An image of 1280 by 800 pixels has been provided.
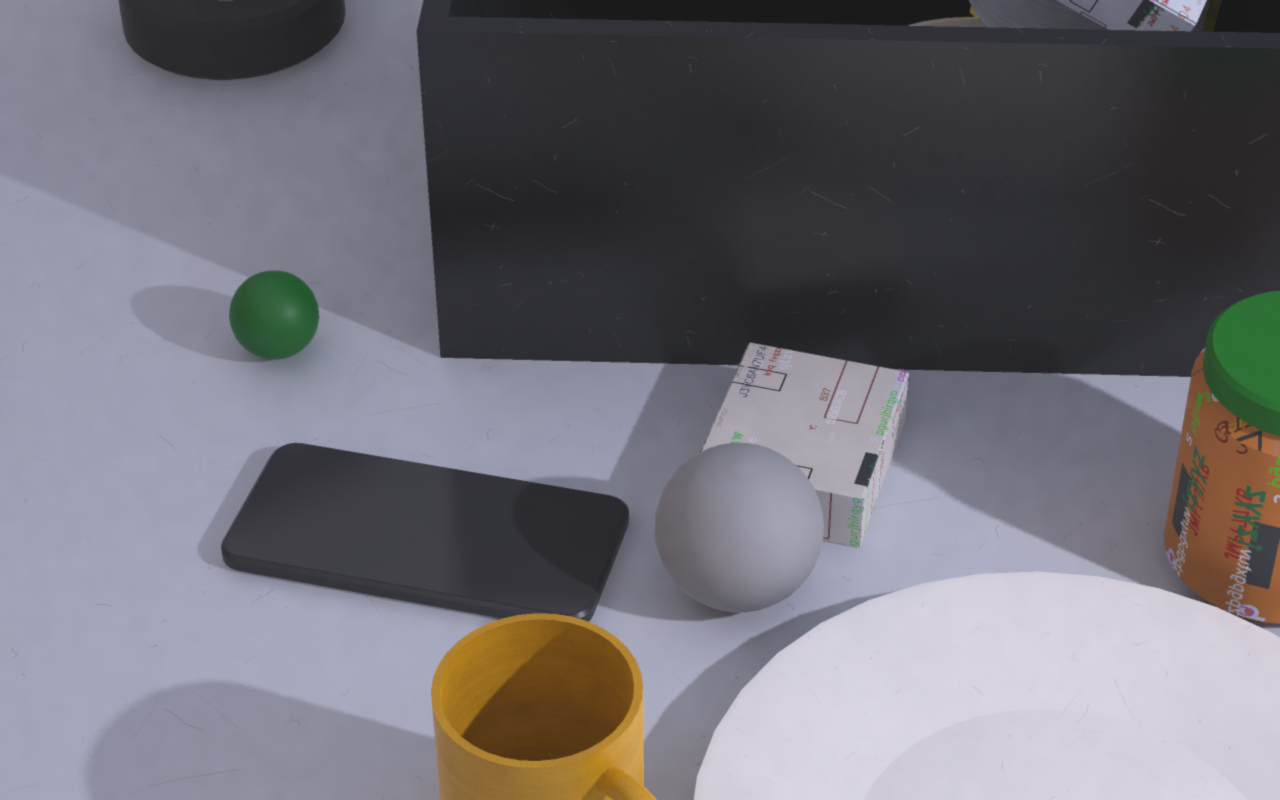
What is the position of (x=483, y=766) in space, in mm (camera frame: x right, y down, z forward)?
(-52, 121, 832)

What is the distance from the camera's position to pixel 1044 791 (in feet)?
3.027

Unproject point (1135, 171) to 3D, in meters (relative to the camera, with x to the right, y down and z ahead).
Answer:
(0.206, -0.095, 1.045)

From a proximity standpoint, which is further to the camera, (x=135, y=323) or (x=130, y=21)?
(x=130, y=21)

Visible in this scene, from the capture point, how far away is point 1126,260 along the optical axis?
1.074 m

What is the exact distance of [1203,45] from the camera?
1.006 metres

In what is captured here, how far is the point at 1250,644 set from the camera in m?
0.958

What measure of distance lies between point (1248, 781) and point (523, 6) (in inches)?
24.24

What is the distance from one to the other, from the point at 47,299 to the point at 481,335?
0.209 m

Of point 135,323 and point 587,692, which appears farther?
point 135,323

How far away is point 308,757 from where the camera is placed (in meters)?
0.943

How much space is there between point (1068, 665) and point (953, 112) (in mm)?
232

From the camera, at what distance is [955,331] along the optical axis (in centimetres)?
110.3

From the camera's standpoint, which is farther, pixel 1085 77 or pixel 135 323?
pixel 135 323

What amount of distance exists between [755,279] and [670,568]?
16.7 centimetres

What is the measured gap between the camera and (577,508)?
1037 millimetres

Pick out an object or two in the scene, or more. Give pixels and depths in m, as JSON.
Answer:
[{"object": "ball", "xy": [739, 527], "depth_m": 0.957}]

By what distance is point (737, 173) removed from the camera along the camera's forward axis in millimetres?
1055
